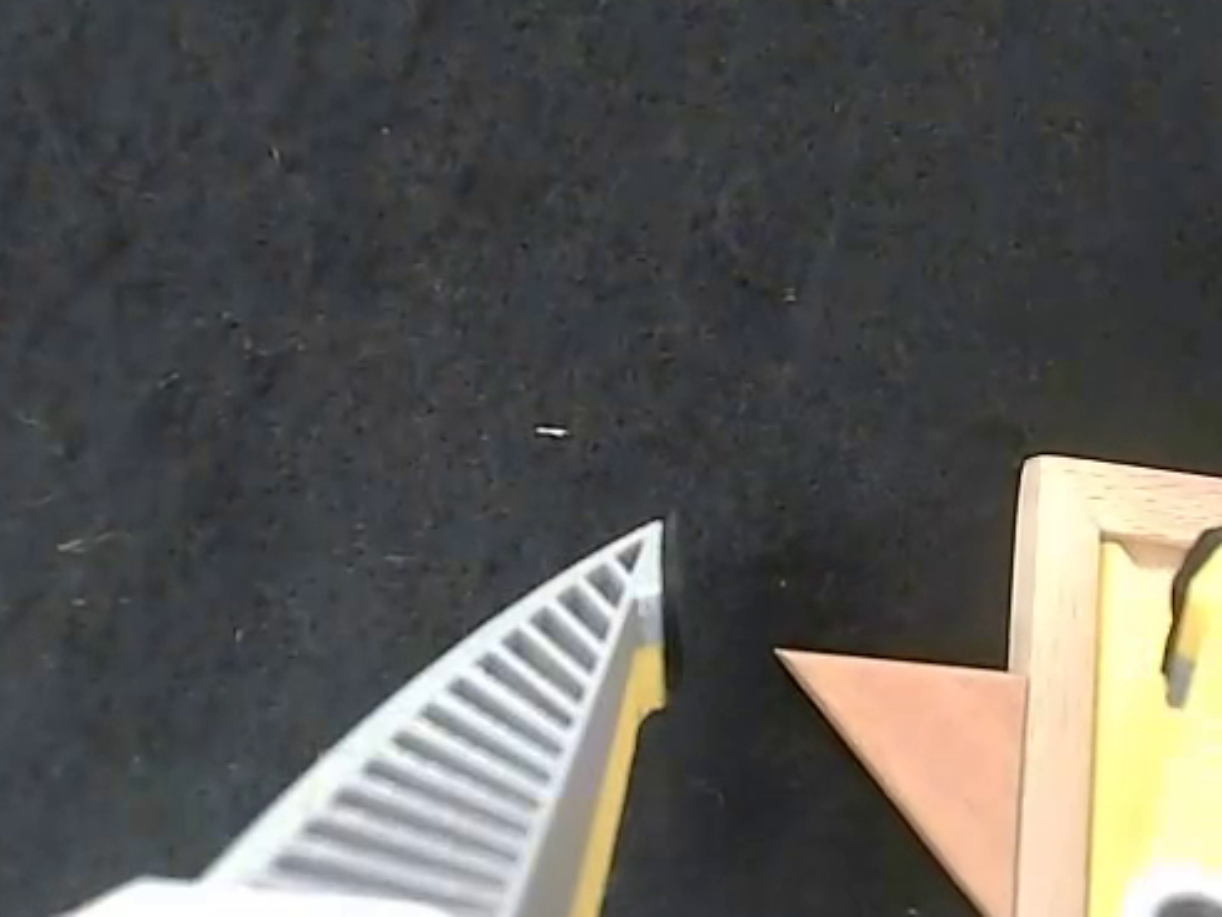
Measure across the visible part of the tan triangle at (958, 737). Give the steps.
Real size ≈ 2.5 cm
Edges: (887, 794), (1028, 683)
Apparent size = √((1028 − 887)² + (794 − 683)²) = 179 px
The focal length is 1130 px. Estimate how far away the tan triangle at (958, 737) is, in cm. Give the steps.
Distance = focal length × real size ÷ apparent size = 1130 × 2.5 ÷ 179 = 15.8 cm
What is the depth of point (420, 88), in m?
0.17
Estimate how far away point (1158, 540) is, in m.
0.16
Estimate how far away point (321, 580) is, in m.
0.15
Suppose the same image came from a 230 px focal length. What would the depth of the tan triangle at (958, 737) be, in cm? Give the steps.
Distance = focal length × real size ÷ apparent size = 230 × 2.5 ÷ 179 = 3.2 cm
